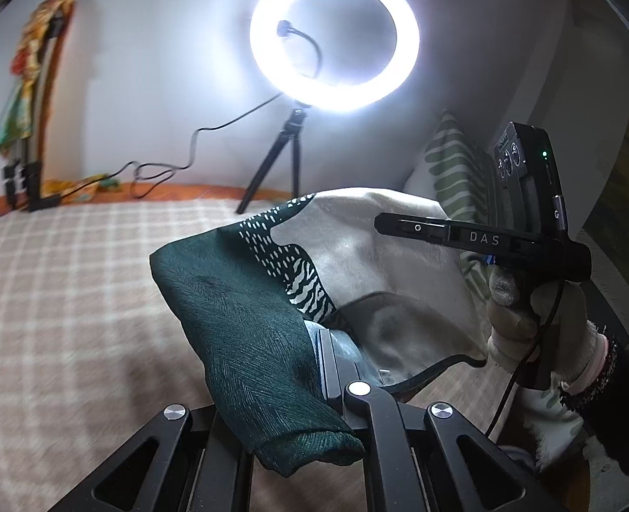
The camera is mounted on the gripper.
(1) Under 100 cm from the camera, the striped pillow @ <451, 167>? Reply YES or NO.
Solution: YES
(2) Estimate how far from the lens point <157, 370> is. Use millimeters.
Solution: Roughly 172 mm.
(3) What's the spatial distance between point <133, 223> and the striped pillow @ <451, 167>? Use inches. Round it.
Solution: Around 32 in, point to point.
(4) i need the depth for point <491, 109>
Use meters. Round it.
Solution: 0.82 m from the camera.
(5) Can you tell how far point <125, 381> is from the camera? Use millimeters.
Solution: It's about 150 mm away.
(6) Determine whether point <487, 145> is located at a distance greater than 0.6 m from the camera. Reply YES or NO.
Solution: YES
